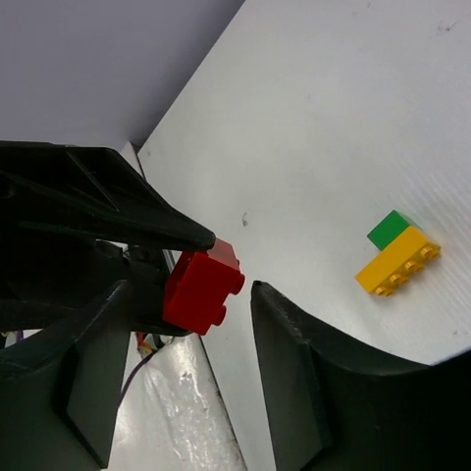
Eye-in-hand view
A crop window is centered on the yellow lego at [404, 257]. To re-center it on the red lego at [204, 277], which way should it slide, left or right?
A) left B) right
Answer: A
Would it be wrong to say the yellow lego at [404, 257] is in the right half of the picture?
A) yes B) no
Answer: B
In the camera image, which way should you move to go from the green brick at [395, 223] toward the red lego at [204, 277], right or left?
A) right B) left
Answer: B
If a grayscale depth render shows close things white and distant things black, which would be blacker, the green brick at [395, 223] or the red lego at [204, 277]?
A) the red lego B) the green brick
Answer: B
